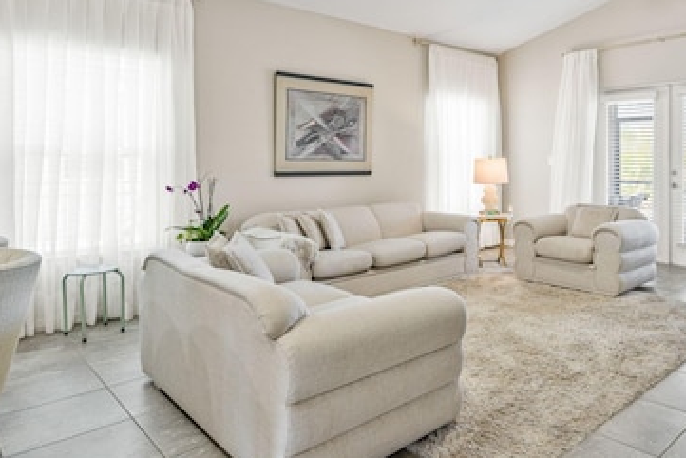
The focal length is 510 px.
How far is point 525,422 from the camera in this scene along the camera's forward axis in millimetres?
2485

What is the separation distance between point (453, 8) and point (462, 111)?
152cm

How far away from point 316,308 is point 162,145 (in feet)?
8.00

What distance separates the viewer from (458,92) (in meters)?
6.47

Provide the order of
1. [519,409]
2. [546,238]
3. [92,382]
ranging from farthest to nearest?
[546,238], [92,382], [519,409]

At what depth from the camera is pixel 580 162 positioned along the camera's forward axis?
234 inches

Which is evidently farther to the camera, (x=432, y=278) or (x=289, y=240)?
(x=432, y=278)

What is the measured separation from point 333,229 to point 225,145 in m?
1.23

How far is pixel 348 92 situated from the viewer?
18.1 feet

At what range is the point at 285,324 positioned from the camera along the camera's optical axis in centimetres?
195

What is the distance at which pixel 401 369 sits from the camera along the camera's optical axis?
7.12 feet

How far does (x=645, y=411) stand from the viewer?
2510 mm

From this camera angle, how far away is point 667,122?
5.27 meters

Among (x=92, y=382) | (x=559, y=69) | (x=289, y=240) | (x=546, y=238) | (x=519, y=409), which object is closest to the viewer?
(x=519, y=409)

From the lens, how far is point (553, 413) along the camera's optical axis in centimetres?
255

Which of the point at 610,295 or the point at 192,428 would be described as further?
the point at 610,295

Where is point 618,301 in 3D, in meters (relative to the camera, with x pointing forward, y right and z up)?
(4.25, 2.41, -0.63)

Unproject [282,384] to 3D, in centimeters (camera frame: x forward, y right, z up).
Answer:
(191, -18, -52)

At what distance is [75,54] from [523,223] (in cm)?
417

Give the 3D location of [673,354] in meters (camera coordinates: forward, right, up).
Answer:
(3.11, 2.13, -0.81)

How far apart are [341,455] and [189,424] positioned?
1014 millimetres

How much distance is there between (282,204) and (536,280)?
2.65m

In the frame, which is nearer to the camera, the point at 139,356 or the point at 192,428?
the point at 192,428
